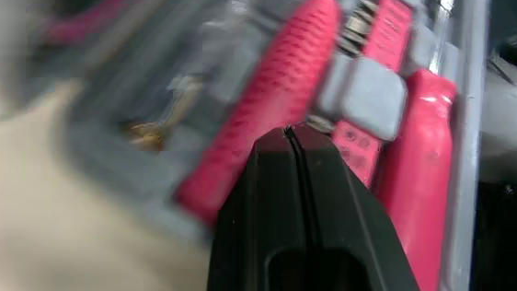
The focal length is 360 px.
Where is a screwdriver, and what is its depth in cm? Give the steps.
Pixel: (278, 95)
Endpoints: (257, 67), (310, 101)
Size in the image = √((310 - 257)² + (101 - 67)²) = 63 px
True size ≈ 2.1 cm
Distance from the camera = focal length · true size / size in the image = 360 · 2.1 / 63 = 12.0 cm
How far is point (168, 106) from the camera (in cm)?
10.7
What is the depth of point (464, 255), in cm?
11.4
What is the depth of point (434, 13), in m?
0.181
